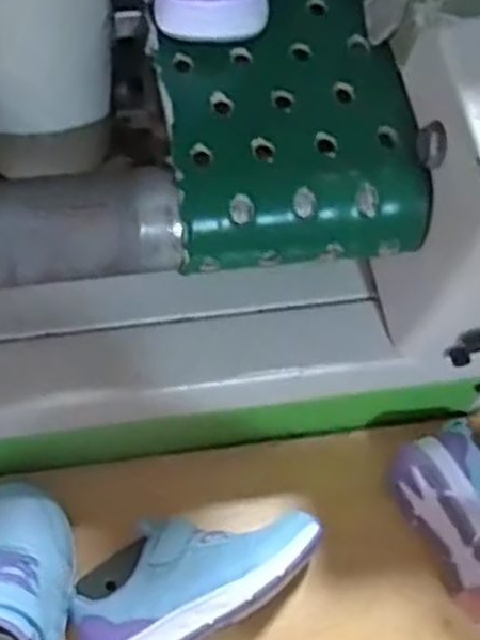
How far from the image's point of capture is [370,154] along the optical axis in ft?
1.504

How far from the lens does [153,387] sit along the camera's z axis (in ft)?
1.741

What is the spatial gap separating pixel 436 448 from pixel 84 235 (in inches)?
12.27

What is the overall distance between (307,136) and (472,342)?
0.545 ft

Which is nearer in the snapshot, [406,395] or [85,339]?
[85,339]

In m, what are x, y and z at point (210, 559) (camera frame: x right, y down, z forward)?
(-0.020, 0.162, 0.530)

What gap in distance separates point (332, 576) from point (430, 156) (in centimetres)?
31.7

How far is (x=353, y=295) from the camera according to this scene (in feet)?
1.820

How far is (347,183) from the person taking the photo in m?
0.450

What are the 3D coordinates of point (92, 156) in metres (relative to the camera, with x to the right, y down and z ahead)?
(-0.105, -0.114, 0.573)

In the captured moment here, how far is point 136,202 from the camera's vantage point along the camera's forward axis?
435 millimetres

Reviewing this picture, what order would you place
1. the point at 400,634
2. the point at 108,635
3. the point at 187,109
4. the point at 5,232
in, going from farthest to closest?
the point at 400,634
the point at 108,635
the point at 187,109
the point at 5,232

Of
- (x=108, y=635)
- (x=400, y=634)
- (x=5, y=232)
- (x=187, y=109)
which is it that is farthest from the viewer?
(x=400, y=634)

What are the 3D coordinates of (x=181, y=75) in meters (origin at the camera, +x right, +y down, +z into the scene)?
(-0.034, -0.139, 0.471)

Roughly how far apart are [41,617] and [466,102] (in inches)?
15.33

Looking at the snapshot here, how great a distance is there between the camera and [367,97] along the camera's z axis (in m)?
0.473

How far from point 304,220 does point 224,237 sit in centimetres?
4.4

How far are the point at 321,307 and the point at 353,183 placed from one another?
118 mm

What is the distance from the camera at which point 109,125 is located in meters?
0.576

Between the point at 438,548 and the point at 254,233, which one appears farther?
the point at 438,548

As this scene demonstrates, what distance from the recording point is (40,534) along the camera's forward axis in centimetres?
53.9

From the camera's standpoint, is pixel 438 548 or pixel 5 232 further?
pixel 438 548

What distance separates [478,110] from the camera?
415 mm
